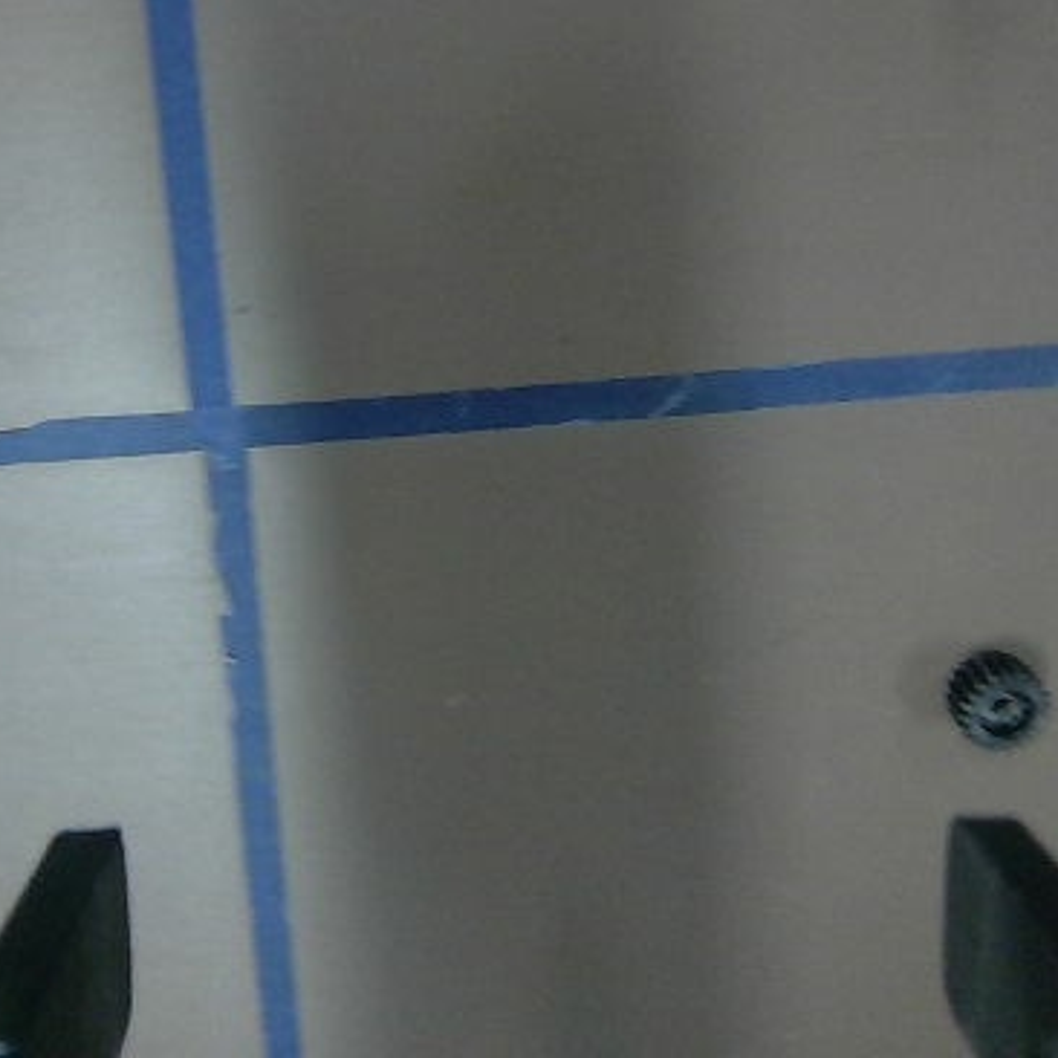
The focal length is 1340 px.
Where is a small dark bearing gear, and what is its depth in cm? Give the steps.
Position in the image: (998, 698)
Endpoints: (964, 732), (1027, 669)
Size in the image = sqrt((1027 - 964)^2 + (732 - 669)^2) = 89 px
Real size: about 2.2 cm
Distance = focal length * real size / size in the image = 1340 * 2.2 / 89 = 33.1 cm
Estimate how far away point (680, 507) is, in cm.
31.4
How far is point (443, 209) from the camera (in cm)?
29.4
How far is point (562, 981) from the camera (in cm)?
35.0
